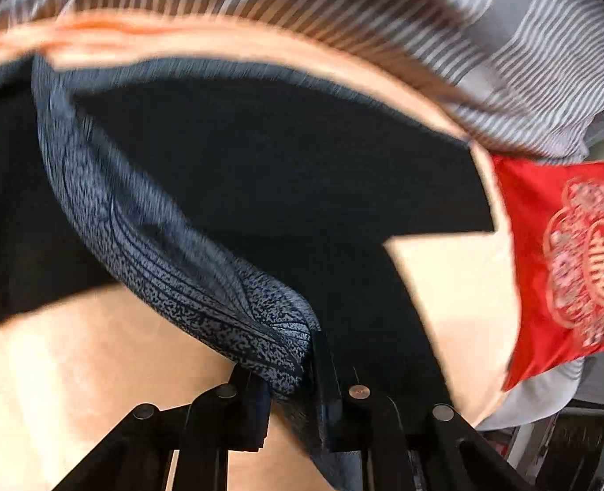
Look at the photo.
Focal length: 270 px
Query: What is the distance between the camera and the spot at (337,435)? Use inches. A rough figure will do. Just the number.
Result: 2
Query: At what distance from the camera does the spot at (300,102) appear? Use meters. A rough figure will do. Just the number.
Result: 0.19
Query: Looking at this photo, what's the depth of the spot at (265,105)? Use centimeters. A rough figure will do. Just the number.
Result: 18
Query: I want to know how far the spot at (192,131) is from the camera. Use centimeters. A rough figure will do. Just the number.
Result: 15
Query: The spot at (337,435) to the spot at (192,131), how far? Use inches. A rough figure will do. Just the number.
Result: 7
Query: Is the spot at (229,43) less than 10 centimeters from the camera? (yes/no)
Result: no
